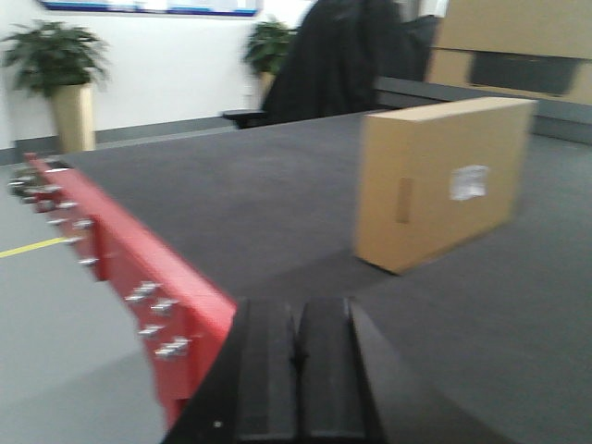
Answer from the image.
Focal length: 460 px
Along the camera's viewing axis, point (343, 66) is 162 cm out.
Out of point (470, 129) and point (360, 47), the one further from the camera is point (360, 47).
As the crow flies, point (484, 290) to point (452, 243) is 8 cm.
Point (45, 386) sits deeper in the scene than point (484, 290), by 81 cm.
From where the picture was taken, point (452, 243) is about 51 cm away.
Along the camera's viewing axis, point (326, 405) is 8 cm out.
